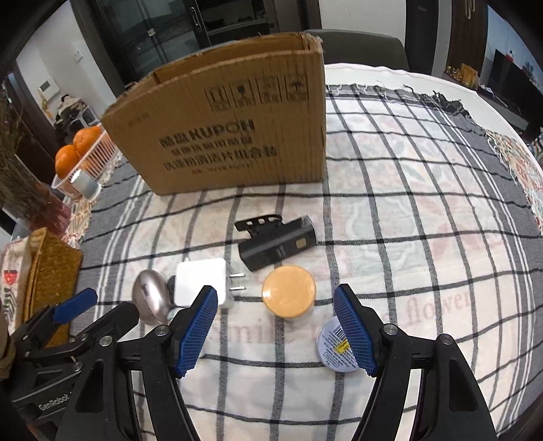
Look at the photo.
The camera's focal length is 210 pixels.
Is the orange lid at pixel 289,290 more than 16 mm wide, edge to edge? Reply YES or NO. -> YES
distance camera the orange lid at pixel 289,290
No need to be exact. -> About 15 cm
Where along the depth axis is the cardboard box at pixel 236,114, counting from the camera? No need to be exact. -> About 15 cm
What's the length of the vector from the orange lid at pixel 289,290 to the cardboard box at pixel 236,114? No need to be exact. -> About 15 cm
